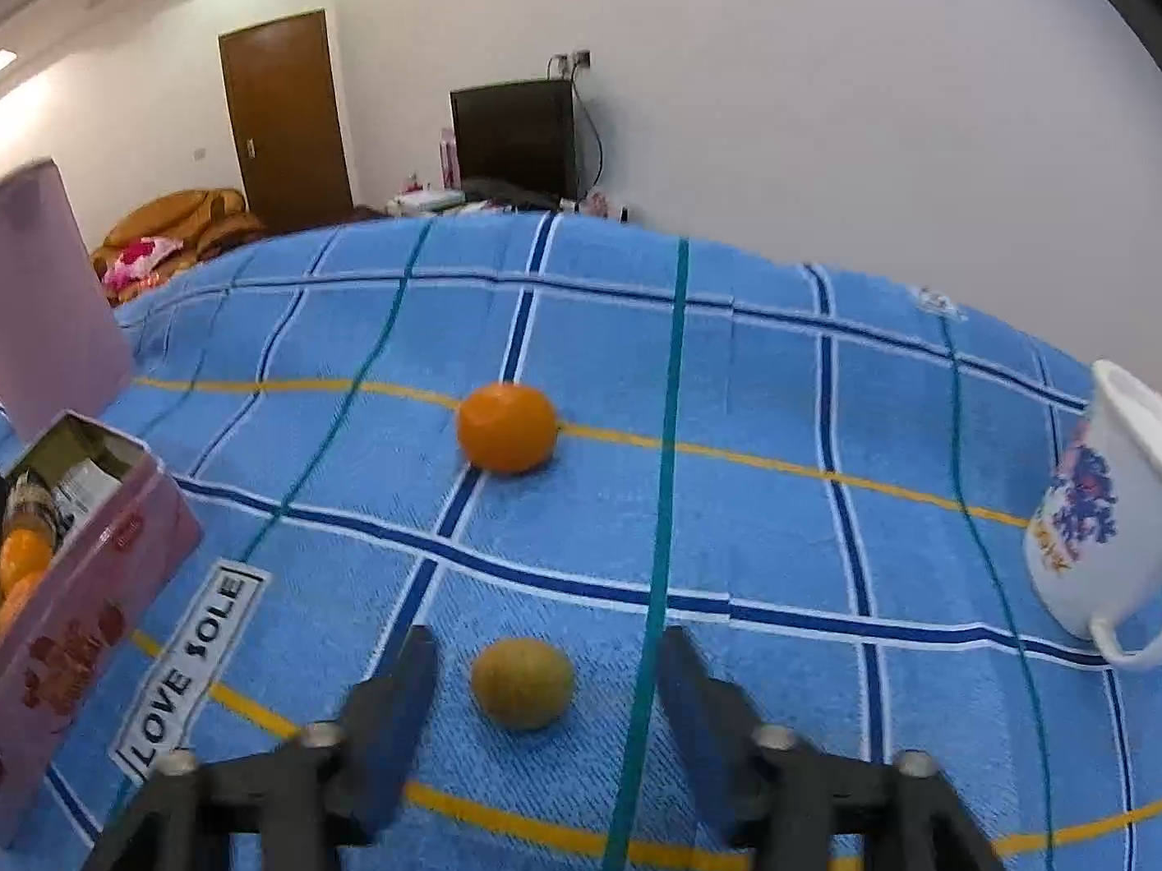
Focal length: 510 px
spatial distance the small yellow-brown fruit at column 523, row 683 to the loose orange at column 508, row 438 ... 9.9 centimeters
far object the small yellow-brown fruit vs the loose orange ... The loose orange
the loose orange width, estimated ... 4.2 centimeters
